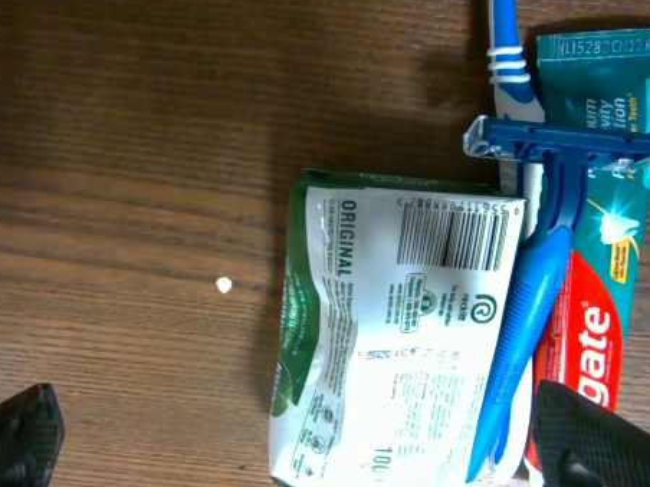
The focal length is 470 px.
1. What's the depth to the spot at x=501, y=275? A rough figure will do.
~12 centimetres
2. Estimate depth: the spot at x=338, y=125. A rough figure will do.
~13 centimetres
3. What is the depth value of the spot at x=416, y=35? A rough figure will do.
~13 centimetres
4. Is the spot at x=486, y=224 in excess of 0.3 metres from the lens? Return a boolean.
false
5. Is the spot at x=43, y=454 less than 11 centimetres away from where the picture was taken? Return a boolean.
true
